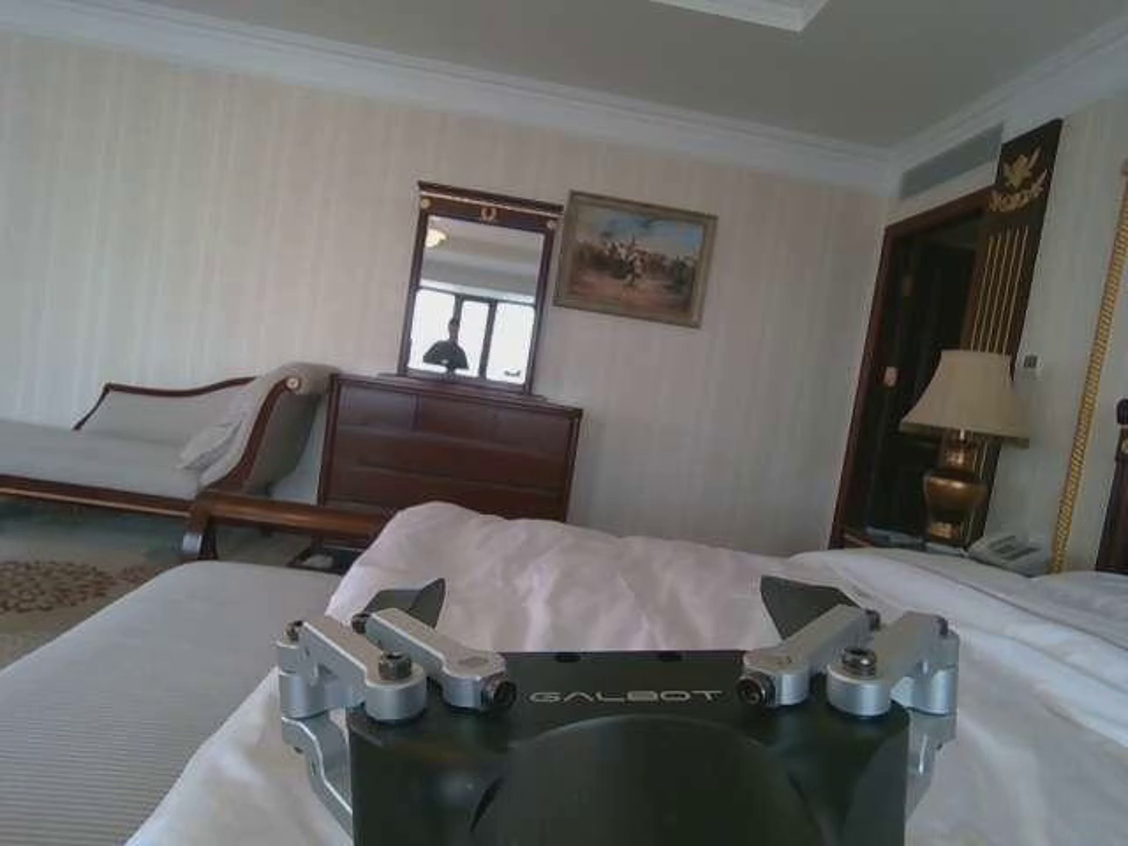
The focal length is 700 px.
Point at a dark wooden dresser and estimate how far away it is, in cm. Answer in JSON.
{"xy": [409, 441], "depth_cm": 320.0}
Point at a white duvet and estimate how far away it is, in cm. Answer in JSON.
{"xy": [1031, 774], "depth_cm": 78.2}
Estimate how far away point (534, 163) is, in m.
3.64
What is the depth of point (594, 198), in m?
3.68
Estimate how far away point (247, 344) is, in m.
3.56
